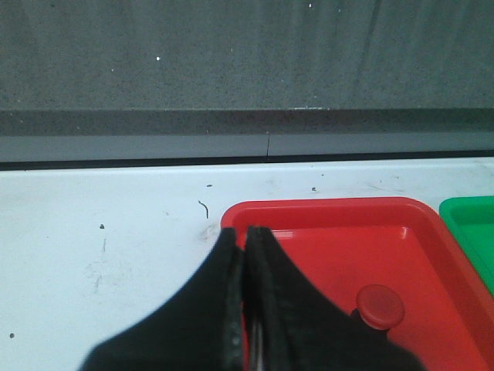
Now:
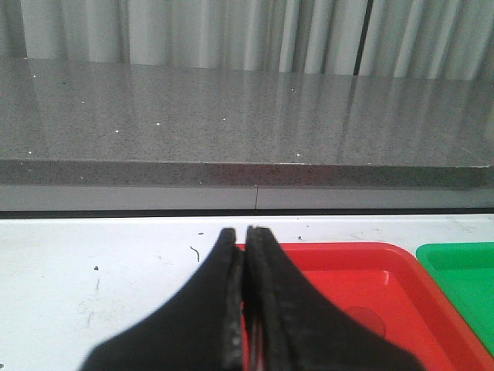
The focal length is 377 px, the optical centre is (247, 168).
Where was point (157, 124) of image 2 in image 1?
[157, 58]
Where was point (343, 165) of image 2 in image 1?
[365, 108]
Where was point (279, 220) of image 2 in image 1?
[293, 169]
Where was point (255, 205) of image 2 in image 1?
[267, 152]
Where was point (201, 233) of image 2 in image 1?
[209, 185]
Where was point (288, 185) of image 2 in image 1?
[302, 131]
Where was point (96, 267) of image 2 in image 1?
[101, 226]
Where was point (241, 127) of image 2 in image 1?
[252, 60]
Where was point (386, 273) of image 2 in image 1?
[404, 228]
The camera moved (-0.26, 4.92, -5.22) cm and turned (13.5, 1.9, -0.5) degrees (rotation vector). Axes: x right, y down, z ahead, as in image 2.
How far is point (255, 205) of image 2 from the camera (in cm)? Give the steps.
In image 1: (267, 152)
Lens distortion: small
Corrected for the turn = (267, 152) rotated by (-13.5, -1.9, 0.5) degrees = (254, 242)
Shift in y = 242 − 205 = 37 px
Pixels from centre = 242 − 168 = 74 px
Depth = (focal length × move down − pixels from centre × move ahead) ÷ shift = (377 × 4.92 − 74 × (-5.22)) ÷ 37 = (1854.84 − (-386.28)) ÷ 37 = 2241.12 ÷ 37 = 60.6 cm
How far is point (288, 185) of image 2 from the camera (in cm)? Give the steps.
In image 1: (302, 131)
Lens distortion: small
Corrected for the turn = (302, 131) rotated by (-13.5, -1.9, 0.5) degrees = (289, 221)
Shift in y = 221 − 185 = 36 px
Pixels from centre = 221 − 168 = 53 px
Depth = (focal length × move down − pixels from centre × move ahead) ÷ shift = (377 × 4.92 − 53 × (-5.22)) ÷ 36 = (1854.84 − (-276.66)) ÷ 36 = 2131.5 ÷ 36 = 59.2 cm
